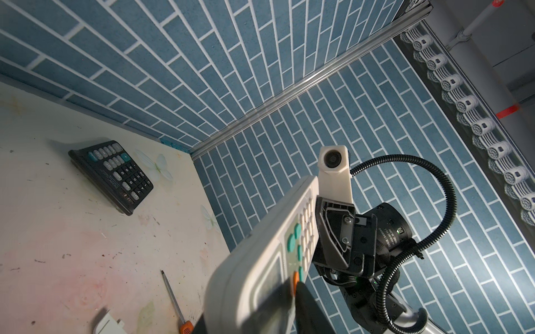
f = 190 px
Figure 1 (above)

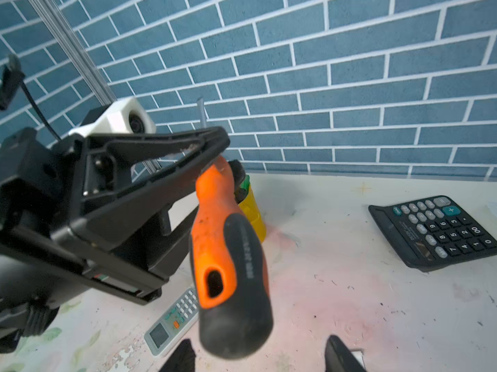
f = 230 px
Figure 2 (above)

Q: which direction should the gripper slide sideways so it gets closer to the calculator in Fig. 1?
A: left
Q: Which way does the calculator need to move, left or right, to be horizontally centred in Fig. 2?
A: left
